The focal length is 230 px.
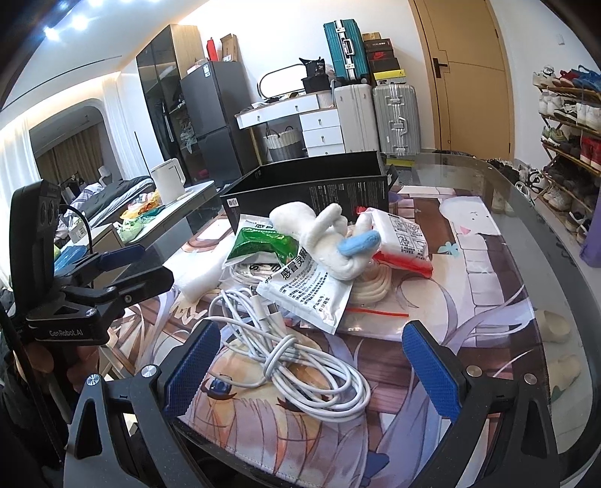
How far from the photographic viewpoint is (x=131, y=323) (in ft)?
0.660

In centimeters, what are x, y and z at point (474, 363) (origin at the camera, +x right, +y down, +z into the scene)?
(10.6, 6.8, 11.1)

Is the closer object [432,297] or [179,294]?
[432,297]

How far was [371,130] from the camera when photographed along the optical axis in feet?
5.339

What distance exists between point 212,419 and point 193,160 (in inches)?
118.91

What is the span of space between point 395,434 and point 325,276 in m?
0.115

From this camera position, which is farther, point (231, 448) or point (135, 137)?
point (135, 137)

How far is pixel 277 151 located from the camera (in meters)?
2.027

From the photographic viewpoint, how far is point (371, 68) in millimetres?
1349

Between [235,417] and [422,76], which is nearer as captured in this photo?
[235,417]

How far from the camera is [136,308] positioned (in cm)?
22.3

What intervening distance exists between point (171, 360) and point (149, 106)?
3498 mm

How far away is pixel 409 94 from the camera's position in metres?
1.299

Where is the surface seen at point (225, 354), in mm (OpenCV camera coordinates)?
(-67, 73, 159)

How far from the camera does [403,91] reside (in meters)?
1.304

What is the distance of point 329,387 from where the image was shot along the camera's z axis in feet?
0.415

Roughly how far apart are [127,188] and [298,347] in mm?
2179

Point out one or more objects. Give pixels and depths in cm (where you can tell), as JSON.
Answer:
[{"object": "coiled white cable", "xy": [301, 368]}, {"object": "green-and-white packet", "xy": [263, 244], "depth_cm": 19.5}, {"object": "black box", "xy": [312, 188], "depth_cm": 21.0}, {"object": "plush toy", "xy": [323, 237], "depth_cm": 15.4}, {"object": "printed white sachet", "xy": [308, 293], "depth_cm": 15.6}, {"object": "red-edged pouch", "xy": [402, 240], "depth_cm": 16.3}]
